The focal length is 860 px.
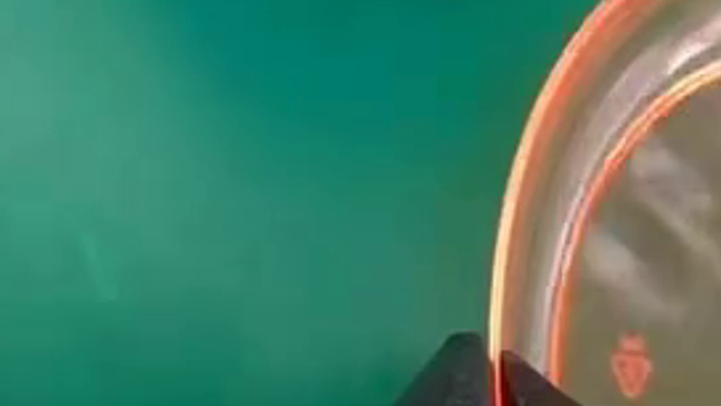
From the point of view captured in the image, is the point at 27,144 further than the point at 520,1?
No

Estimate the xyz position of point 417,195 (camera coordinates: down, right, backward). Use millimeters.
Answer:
(-1, 8, -123)

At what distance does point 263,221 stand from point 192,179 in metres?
0.011

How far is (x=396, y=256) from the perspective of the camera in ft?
0.393

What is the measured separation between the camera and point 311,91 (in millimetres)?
122

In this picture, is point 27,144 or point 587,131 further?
point 587,131

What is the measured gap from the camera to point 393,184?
12.2cm

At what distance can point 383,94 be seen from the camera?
0.409ft

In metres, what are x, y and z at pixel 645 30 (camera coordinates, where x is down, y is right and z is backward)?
(-0.028, 0.046, -0.136)

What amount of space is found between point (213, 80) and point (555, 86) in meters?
0.052

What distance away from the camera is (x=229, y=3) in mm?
122

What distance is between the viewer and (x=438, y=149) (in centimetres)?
12.5

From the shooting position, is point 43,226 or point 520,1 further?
point 520,1

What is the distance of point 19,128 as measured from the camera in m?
0.110

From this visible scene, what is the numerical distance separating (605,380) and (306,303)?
46mm

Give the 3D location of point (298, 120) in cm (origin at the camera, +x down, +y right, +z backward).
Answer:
(-1.1, -0.9, -12.0)

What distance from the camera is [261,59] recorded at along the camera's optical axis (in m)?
0.121

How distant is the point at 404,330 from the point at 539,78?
4.5 cm

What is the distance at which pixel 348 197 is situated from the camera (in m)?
0.120

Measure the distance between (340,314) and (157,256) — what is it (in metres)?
0.025

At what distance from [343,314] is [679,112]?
0.211ft
